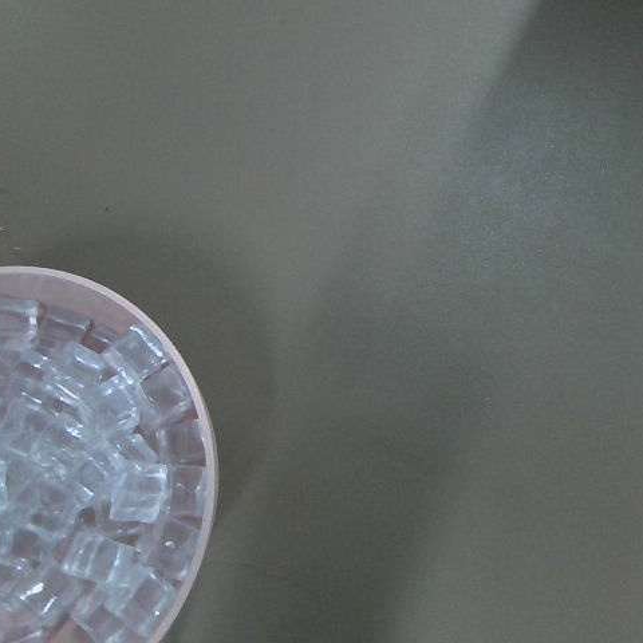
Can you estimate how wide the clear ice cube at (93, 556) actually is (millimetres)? 21 mm
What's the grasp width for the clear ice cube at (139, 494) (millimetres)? 26 mm
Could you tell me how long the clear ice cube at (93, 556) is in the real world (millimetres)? 33 mm
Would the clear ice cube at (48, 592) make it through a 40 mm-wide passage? Yes
